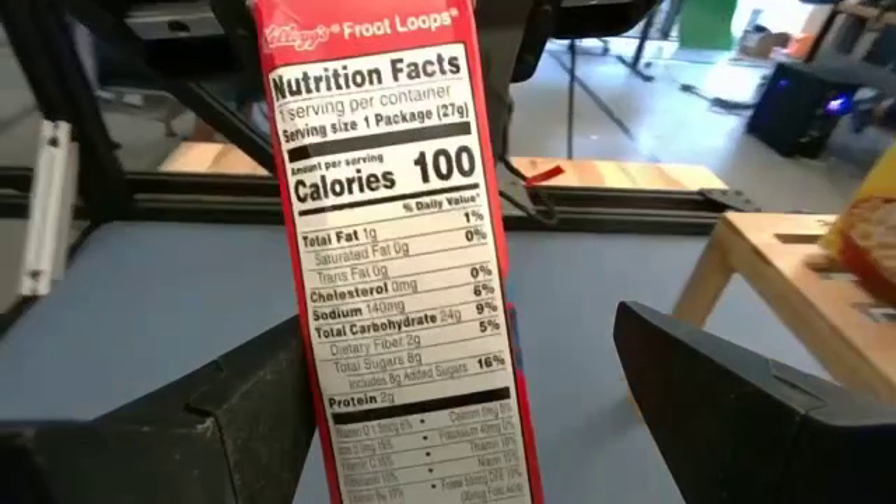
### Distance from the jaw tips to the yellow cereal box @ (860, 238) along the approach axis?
approx. 0.093 m

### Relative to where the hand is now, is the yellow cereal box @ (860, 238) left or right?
right

